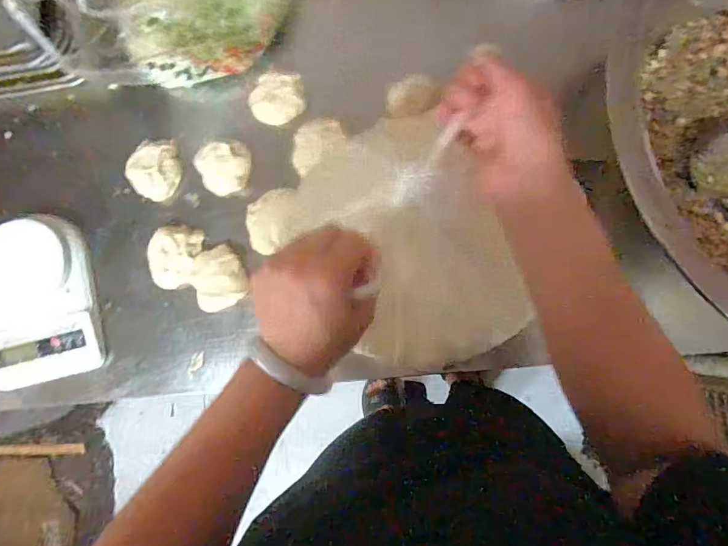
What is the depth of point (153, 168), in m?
0.59
